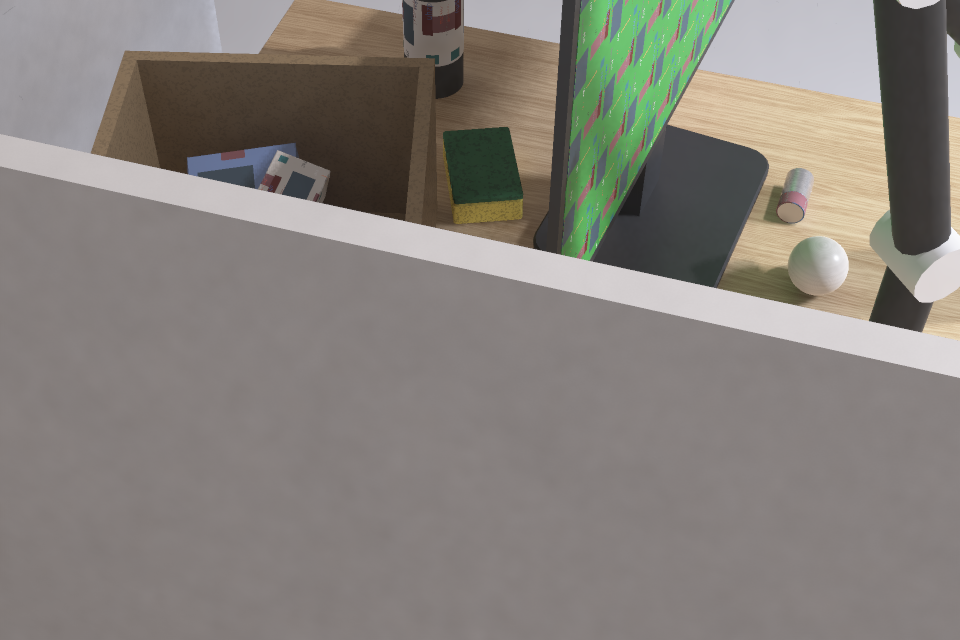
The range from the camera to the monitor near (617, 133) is 99.7cm.
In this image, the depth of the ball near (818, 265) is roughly 115.1cm.
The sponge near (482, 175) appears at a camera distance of 124.1cm.
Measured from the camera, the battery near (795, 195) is 123.6cm away.
